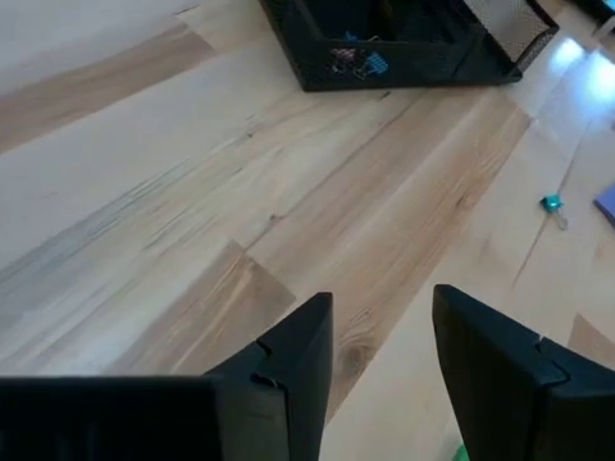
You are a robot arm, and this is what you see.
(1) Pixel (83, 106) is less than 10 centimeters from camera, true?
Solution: no
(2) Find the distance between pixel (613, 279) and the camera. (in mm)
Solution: 258
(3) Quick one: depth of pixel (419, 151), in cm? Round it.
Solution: 26
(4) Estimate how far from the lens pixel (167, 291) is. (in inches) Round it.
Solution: 7
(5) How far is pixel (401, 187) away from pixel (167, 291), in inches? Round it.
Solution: 6
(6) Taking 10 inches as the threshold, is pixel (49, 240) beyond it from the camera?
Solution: no
